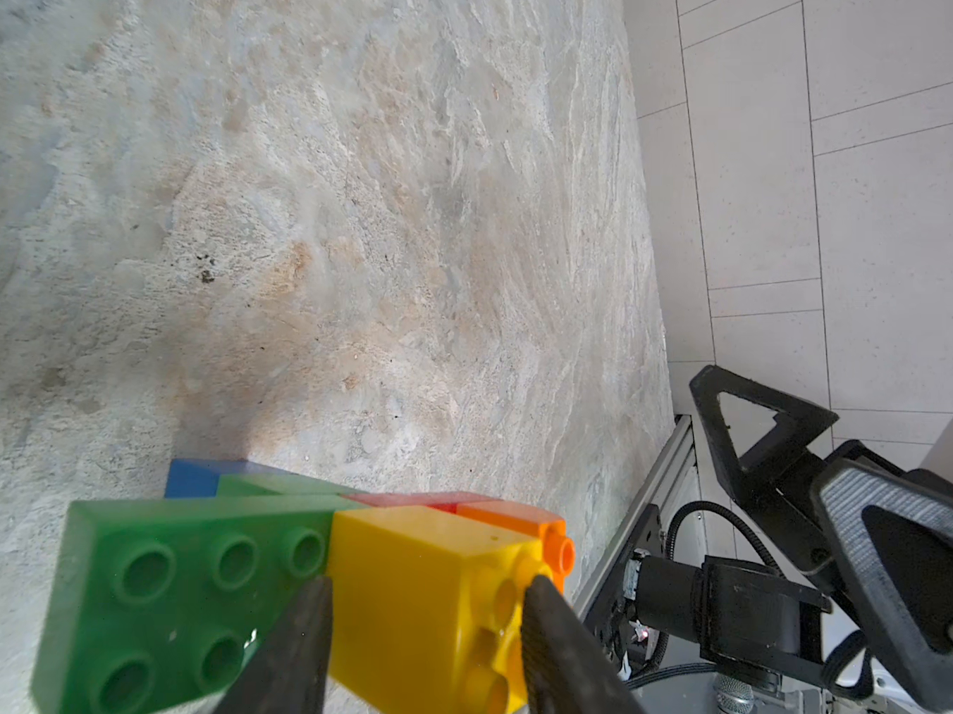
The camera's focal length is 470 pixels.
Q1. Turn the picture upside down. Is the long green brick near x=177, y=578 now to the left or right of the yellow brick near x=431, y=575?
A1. Right

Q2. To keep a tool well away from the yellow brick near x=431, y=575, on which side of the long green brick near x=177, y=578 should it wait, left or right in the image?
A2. Left

